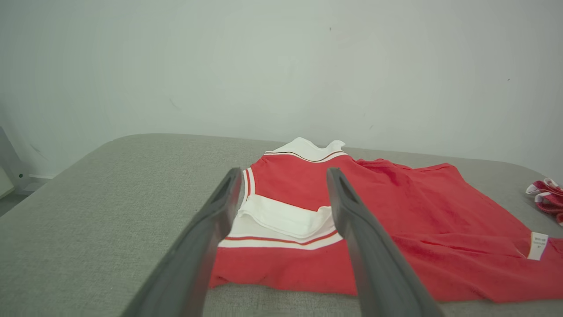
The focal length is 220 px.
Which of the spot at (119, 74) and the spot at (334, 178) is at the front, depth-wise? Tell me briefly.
Closer: the spot at (334, 178)
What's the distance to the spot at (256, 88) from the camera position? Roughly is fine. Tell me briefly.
Looks like 570 mm.
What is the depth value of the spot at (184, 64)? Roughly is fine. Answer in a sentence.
It's about 540 mm away.
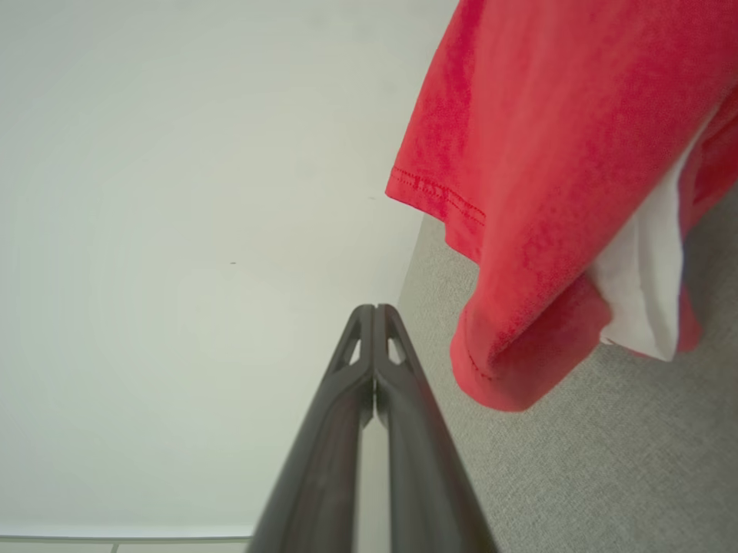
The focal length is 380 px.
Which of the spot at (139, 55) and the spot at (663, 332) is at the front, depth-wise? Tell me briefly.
Closer: the spot at (663, 332)
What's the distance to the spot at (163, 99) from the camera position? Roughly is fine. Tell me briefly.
Looks like 450 mm.
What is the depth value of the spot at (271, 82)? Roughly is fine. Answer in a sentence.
It's about 467 mm away.
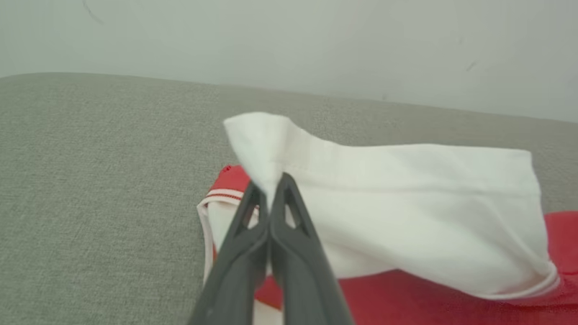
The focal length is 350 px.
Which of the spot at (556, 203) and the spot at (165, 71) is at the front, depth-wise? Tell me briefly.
Closer: the spot at (556, 203)
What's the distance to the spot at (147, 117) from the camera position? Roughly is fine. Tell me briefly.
Looks like 290 mm.
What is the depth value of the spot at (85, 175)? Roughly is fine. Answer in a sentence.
It's about 224 mm away.
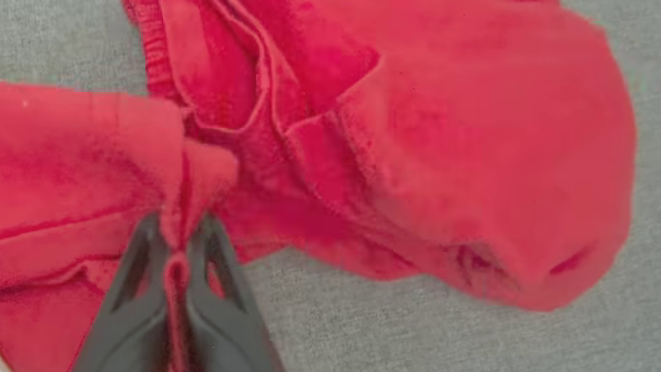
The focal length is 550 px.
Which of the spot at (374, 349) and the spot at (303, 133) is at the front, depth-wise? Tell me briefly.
Closer: the spot at (303, 133)
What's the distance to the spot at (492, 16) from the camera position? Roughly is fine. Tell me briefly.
Looks like 191 mm.
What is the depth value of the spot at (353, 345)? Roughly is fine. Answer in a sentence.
It's about 180 mm away.
